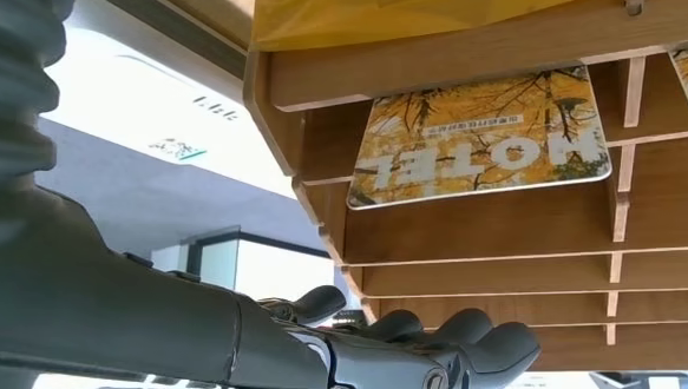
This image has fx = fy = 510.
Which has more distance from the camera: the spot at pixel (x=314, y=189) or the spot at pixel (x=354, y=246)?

the spot at pixel (x=354, y=246)

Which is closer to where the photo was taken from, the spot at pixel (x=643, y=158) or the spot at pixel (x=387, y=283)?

the spot at pixel (x=643, y=158)

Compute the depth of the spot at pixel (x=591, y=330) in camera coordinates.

0.219 m

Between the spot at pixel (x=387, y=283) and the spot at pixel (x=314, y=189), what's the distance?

0.062 m

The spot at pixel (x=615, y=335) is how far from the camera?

0.209 m

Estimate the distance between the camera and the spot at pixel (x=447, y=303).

0.228 m

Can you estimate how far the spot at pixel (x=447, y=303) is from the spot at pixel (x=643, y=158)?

0.105 m

